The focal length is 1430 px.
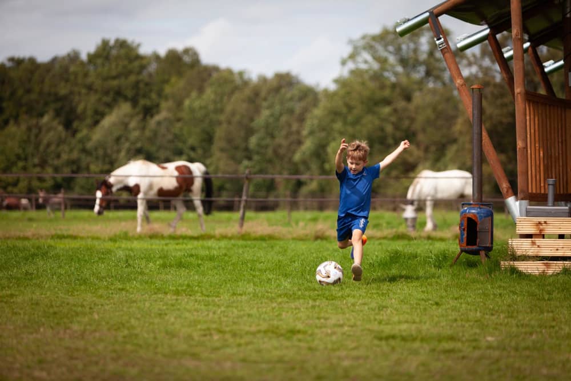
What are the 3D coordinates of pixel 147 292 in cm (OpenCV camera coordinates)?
(-138, 102, 1430)

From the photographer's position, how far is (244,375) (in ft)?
26.4

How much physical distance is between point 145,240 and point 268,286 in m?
14.7

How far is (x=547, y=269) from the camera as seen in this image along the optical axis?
16.7 metres

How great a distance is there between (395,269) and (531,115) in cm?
276

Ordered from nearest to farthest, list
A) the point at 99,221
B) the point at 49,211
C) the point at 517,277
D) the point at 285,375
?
the point at 285,375
the point at 517,277
the point at 99,221
the point at 49,211

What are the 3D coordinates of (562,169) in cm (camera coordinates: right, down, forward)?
(386, -29, 2001)

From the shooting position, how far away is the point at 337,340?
993cm

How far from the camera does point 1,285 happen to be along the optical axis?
49.6 feet

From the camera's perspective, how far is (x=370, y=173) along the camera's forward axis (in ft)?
53.3

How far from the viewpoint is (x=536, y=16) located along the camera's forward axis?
75.5ft

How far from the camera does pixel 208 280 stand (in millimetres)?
16012

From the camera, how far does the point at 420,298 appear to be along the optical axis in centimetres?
1373

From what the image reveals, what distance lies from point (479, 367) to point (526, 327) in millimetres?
2546

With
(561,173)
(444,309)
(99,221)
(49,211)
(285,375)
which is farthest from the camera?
(49,211)

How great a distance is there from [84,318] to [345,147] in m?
4.40

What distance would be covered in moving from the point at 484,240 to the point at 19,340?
8.13 m

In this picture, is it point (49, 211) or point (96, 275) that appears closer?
point (96, 275)

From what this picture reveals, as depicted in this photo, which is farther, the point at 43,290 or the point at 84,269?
the point at 84,269

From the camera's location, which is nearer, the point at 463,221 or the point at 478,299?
the point at 478,299

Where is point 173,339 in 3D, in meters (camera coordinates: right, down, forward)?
(-0.77, 1.03, 9.86)

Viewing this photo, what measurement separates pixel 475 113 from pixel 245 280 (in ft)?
12.1

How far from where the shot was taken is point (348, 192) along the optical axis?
16012 millimetres
